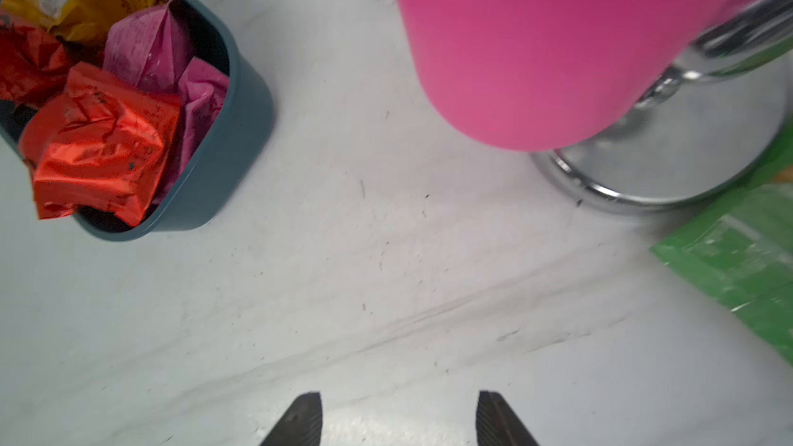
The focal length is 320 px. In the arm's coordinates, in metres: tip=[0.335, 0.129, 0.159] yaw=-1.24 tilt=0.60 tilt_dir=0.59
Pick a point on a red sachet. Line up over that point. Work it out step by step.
Red sachet: at (97, 138)
Where the gripper would land: (437, 326)
Error right in the picture: about -0.209 m
Error up in the picture: about 0.113 m
Picture right, in the arm's axes = (cos(yaw), sin(yaw)) = (cos(-1.24), sin(-1.24)) = (0.325, -0.946)
Picture up, in the arm's axes = (-sin(yaw), cos(yaw)) = (0.946, 0.325)
Move = error right * picture right + error up * picture up = -0.209 * (0.325, -0.946) + 0.113 * (0.946, 0.325) = (0.039, 0.234) m
Target = tip + move = (0.335, 0.129) + (0.039, 0.234) = (0.374, 0.363) m
Distance to move = sqrt(0.039^2 + 0.234^2) = 0.237 m
Lined up to begin with (within 0.02 m)? 0.237 >= 0.02, so no
